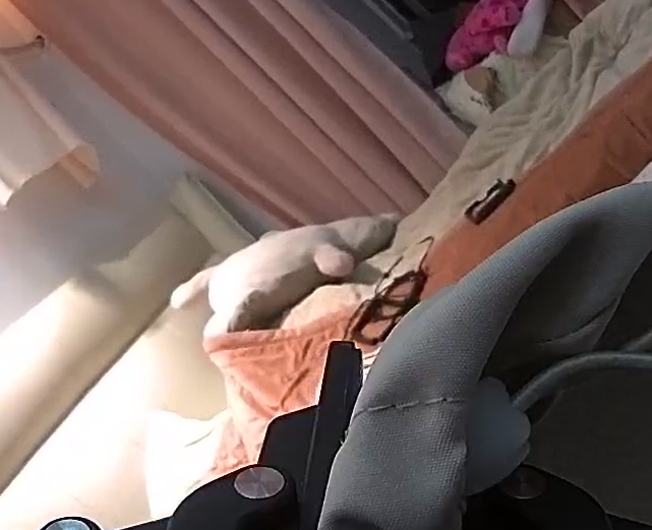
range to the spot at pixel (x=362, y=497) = 0.07 m
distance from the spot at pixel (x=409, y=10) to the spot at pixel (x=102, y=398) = 2.08 m
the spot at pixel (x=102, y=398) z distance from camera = 1.61 m
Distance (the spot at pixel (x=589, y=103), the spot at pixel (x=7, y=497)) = 1.54 m
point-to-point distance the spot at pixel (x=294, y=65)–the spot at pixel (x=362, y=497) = 1.95 m
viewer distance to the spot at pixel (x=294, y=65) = 1.91 m
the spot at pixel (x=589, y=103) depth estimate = 1.10 m
